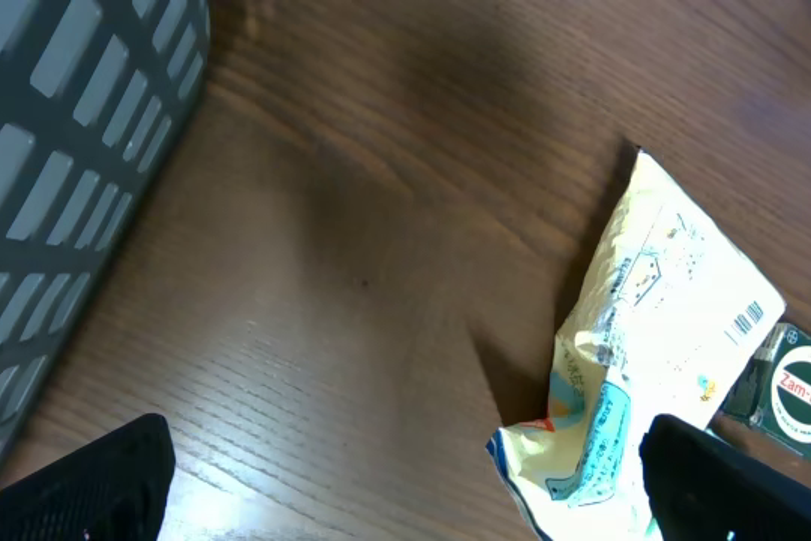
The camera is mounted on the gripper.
Operator: If the arm reached for the image centre instead of the yellow-white pouch, which way would it be off from the yellow-white pouch, left or right? Format: JSON
Robot: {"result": "left"}
Operator: In an image editor, if I drag the gripper horizontally until it overlaps the yellow-white pouch, which direction, right or left, do I drag? Format: JSON
Robot: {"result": "right"}
